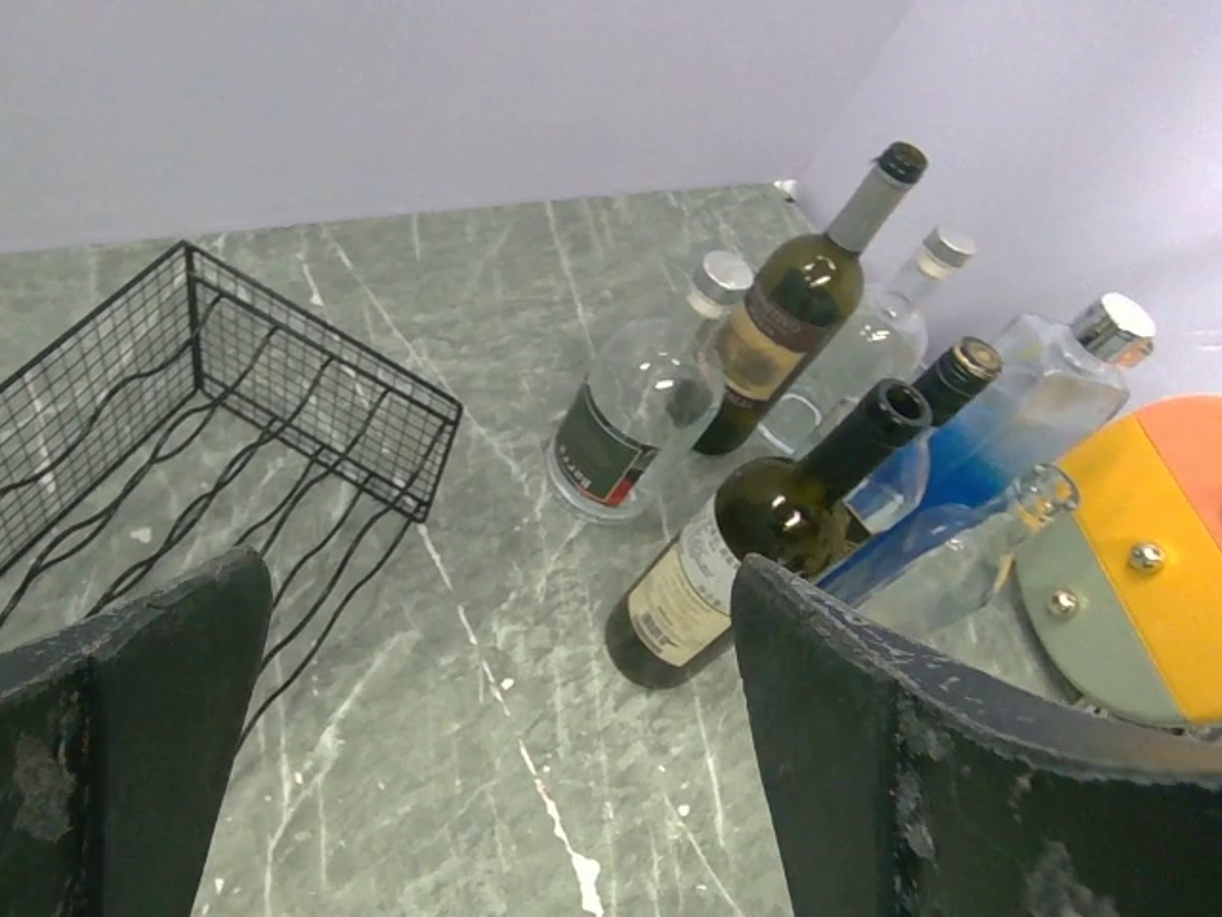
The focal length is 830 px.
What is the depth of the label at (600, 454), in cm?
61.2
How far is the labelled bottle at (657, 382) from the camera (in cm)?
56.4
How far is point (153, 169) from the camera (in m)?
0.635
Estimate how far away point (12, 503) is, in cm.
52.5
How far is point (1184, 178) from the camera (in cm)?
69.8
